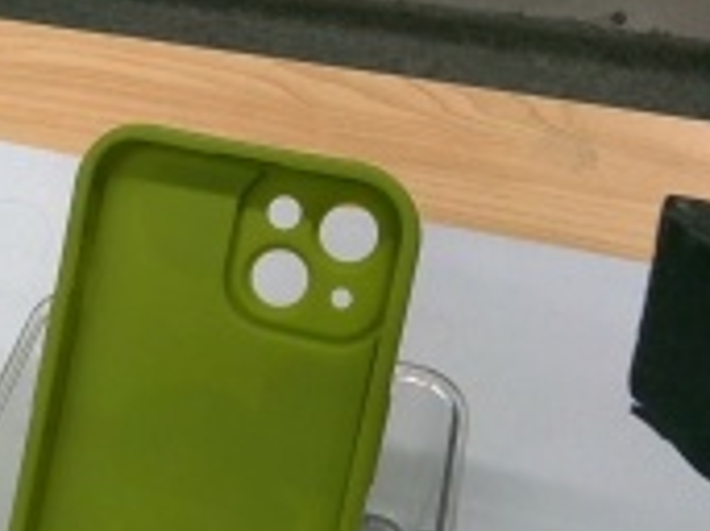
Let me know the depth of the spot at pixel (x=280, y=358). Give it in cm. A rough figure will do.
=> Roughly 20 centimetres.
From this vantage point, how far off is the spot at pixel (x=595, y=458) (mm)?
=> Roughly 279 millimetres.
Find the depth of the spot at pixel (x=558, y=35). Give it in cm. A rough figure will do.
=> Roughly 140 centimetres.
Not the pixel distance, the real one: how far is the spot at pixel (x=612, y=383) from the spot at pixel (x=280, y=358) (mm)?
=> Roughly 129 millimetres.
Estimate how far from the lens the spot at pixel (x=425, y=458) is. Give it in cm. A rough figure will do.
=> Roughly 27 centimetres.
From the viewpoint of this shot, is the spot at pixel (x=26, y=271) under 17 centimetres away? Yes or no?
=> No.
